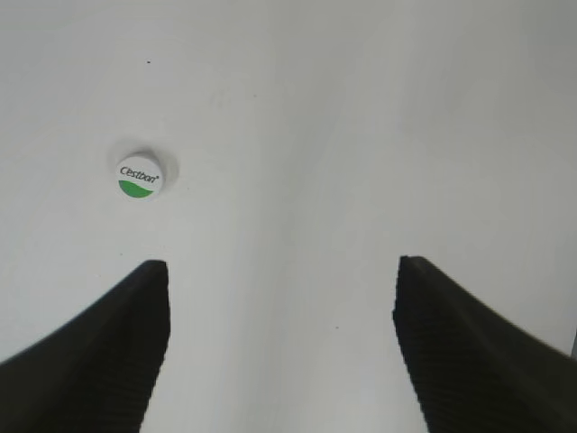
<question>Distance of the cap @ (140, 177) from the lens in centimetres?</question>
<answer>28.9 cm</answer>
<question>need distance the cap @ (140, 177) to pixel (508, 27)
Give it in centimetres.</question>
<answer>28.4 cm</answer>
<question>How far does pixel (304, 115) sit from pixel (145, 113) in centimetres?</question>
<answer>10.6 cm</answer>
